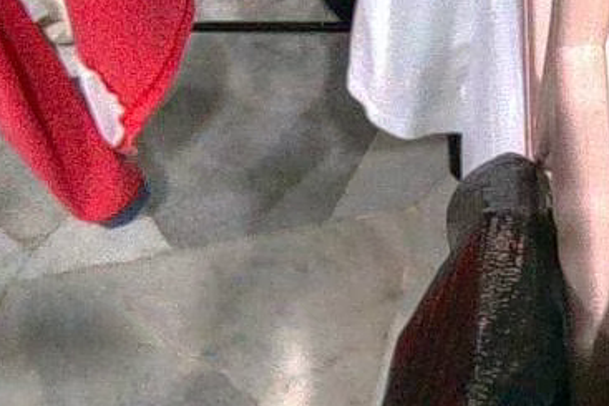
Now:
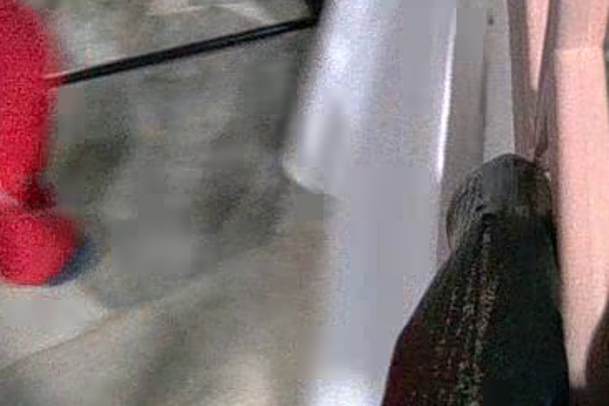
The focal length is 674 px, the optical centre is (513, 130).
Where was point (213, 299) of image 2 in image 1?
[261, 260]
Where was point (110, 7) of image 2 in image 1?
out of view
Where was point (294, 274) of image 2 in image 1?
[339, 257]
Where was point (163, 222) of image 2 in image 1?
[235, 178]
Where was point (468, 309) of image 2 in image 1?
on the gripper
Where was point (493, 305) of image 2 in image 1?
on the gripper
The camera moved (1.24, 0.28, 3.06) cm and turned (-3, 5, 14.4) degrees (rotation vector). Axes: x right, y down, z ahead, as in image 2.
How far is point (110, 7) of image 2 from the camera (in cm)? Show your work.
In image 1: out of view, so can't triangulate
Depth ≈ 108.3 cm
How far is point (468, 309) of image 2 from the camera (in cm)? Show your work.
In image 1: it moves with the camera, so can't triangulate
Depth ≈ 6.1 cm
